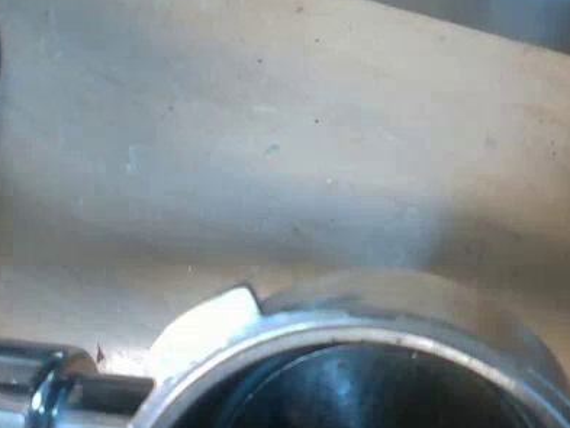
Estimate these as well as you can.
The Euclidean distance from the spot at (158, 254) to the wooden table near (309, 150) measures 5.5 centimetres.
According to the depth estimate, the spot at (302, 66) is 25.3 centimetres from the camera.
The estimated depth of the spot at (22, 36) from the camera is 27.5 centimetres.
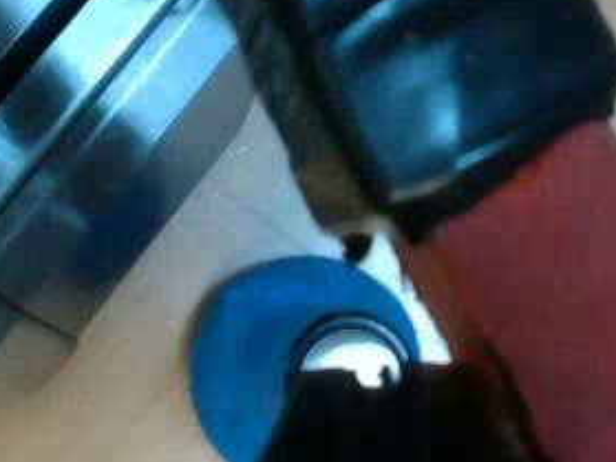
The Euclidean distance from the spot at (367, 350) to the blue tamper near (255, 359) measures 2.5 centimetres.
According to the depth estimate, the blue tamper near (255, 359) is 28.1 centimetres from the camera.
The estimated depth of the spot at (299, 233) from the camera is 30.0 centimetres.
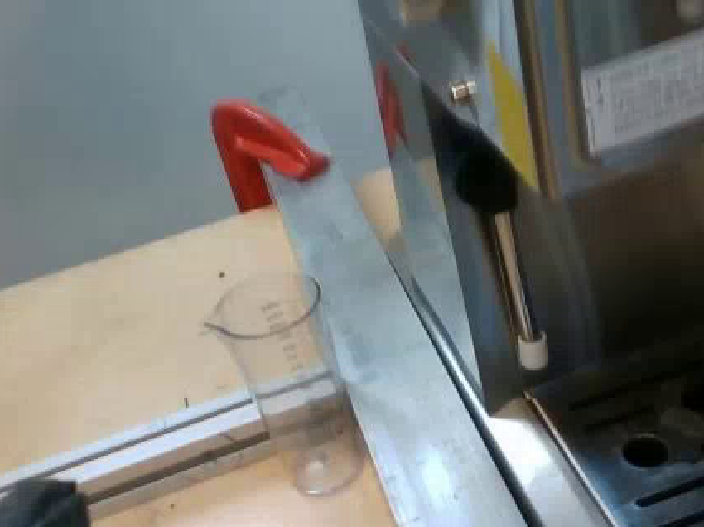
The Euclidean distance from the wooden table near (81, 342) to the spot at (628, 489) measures 41.9 centimetres.
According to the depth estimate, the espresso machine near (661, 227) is 43.4 centimetres from the camera.
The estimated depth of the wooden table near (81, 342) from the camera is 69.5 centimetres.
